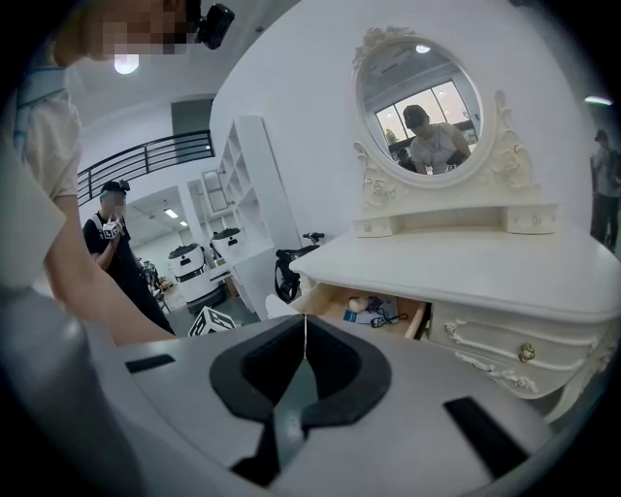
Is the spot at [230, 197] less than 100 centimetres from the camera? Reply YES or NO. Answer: NO.
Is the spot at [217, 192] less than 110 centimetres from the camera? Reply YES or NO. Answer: NO.
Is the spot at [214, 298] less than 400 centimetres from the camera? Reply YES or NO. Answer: YES.
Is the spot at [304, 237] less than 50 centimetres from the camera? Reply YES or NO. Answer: NO.
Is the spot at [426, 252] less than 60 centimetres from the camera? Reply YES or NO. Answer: YES.
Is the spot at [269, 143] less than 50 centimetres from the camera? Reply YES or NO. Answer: NO.
